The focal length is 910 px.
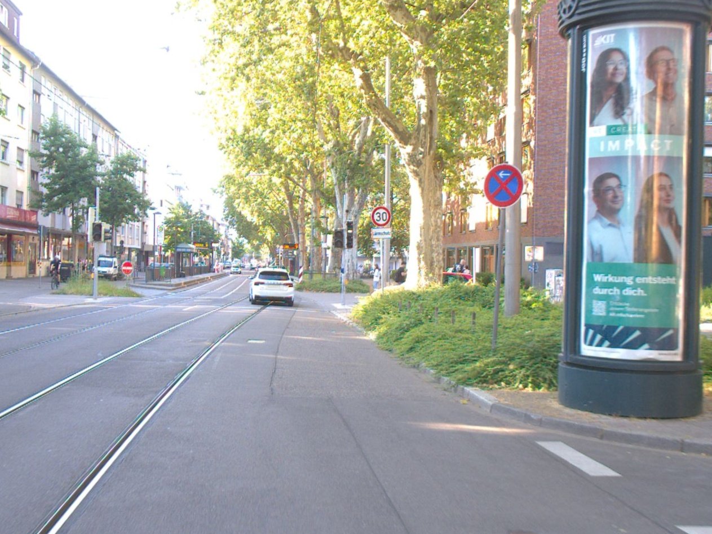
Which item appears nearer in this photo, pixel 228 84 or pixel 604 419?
pixel 604 419

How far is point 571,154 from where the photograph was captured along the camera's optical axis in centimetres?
1024

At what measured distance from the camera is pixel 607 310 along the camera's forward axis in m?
9.94

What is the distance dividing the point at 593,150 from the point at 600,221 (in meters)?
0.75

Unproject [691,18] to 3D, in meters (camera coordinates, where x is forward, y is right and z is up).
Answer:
(9.83, 3.53, 2.50)

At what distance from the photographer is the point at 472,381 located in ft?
40.3

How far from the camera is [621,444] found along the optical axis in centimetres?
867

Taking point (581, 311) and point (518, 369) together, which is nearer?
point (581, 311)

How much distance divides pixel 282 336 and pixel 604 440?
38.8 ft

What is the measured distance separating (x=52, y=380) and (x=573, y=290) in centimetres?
659

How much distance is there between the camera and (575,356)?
1014 cm

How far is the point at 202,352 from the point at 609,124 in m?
8.69

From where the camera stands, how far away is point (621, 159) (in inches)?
390

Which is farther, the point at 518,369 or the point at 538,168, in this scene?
the point at 538,168

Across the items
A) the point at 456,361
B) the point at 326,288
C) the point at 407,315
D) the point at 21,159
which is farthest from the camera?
the point at 21,159

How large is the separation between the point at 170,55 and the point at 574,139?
9.35 meters

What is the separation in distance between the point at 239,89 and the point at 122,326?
382 inches

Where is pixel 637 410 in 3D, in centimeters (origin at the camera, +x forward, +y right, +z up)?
(974, 293, -143)

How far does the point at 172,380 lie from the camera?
12035 millimetres

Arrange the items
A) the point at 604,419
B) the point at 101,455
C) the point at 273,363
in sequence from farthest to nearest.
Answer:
the point at 273,363, the point at 604,419, the point at 101,455

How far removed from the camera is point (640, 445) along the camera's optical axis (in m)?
8.81

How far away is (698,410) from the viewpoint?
32.5 feet

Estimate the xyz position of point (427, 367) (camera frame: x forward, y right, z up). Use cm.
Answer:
(1463, 113, -152)
